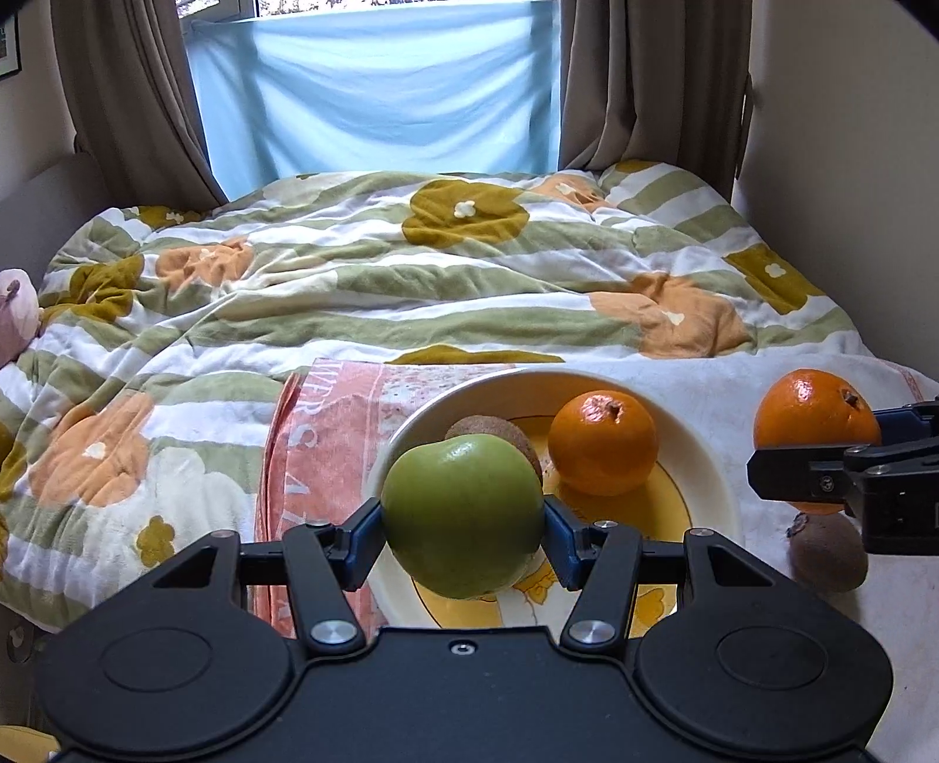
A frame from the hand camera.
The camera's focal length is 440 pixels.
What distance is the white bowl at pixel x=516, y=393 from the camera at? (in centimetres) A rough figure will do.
around 27 centimetres

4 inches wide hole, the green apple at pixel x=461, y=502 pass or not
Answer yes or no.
yes

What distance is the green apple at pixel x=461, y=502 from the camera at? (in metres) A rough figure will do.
around 0.12 metres

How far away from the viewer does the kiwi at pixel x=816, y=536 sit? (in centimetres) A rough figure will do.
around 18 centimetres

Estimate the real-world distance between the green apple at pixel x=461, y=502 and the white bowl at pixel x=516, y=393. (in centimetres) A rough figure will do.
around 16 centimetres

